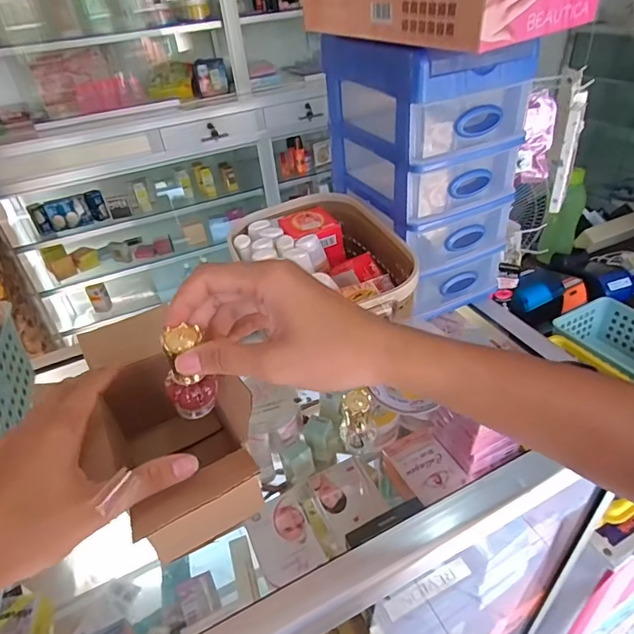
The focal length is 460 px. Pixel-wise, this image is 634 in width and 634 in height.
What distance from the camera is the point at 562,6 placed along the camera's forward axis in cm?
33.7

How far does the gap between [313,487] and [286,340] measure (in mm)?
395

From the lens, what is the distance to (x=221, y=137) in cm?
161.7

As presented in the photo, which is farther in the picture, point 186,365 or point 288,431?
point 288,431

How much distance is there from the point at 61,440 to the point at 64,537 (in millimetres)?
50

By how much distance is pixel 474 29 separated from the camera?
1.005 feet

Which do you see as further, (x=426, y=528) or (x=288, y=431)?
(x=426, y=528)

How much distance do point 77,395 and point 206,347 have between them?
10.3cm

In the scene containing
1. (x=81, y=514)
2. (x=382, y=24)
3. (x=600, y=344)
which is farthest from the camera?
(x=600, y=344)

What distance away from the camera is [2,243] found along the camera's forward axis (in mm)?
1350

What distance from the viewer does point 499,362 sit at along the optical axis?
0.252 meters

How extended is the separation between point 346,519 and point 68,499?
365mm

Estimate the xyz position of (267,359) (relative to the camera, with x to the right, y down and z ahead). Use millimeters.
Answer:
(-25, 22, 239)

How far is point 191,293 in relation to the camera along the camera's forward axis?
0.257 m

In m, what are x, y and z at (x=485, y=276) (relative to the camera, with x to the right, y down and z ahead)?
(0.198, -0.046, 0.535)

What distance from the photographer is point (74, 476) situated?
252 millimetres

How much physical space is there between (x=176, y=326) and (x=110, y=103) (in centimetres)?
166.7

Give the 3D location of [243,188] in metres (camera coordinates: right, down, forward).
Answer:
(-0.303, -0.532, 1.931)

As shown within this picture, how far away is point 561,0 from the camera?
13.15 inches

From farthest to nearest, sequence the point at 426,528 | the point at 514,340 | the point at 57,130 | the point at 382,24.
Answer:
1. the point at 57,130
2. the point at 426,528
3. the point at 514,340
4. the point at 382,24

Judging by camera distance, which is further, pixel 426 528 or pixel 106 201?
pixel 106 201

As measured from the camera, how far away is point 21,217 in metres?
1.788

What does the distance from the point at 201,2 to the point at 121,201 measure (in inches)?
28.29
